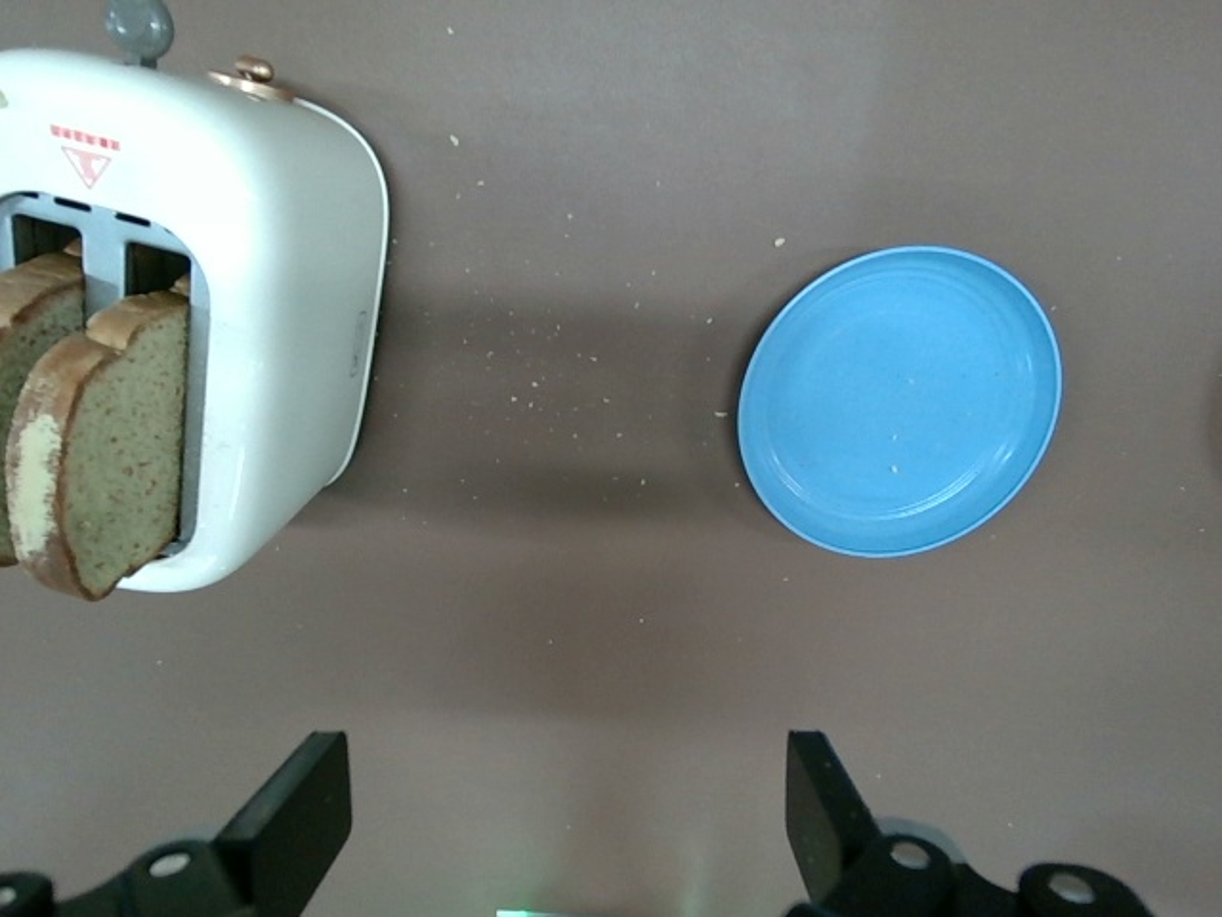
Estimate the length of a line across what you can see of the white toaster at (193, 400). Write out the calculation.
Real size ≈ 21.5 cm
Edge pixels: (193, 79), (193, 587)
Apparent size = 587 − 79 = 508 px
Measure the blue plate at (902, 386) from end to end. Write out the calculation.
Real size ≈ 19.9 cm
Edge pixels: (781, 520), (1019, 282)
Apparent size = √((1019 − 781)² + (520 − 282)²) = 337 px
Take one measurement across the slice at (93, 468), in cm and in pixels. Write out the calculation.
Real size ≈ 10.6 cm
Edge pixels: (87, 598), (101, 312)
Apparent size = √((101 − 87)² + (598 − 312)²) = 286 px
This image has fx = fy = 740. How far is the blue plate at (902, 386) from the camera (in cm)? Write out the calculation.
Depth = focal length × real size ÷ apparent size = 740 × 19.9 ÷ 337 = 43.7 cm
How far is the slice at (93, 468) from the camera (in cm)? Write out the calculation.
Depth = focal length × real size ÷ apparent size = 740 × 10.6 ÷ 286 = 27.4 cm
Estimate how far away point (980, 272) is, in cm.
42.9
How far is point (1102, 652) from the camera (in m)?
0.547
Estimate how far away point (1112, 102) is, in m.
0.414
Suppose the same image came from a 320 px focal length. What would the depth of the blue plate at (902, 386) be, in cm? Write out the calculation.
Depth = focal length × real size ÷ apparent size = 320 × 19.9 ÷ 337 = 18.9 cm
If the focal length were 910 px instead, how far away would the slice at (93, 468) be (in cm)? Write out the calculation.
Depth = focal length × real size ÷ apparent size = 910 × 10.6 ÷ 286 = 33.7 cm
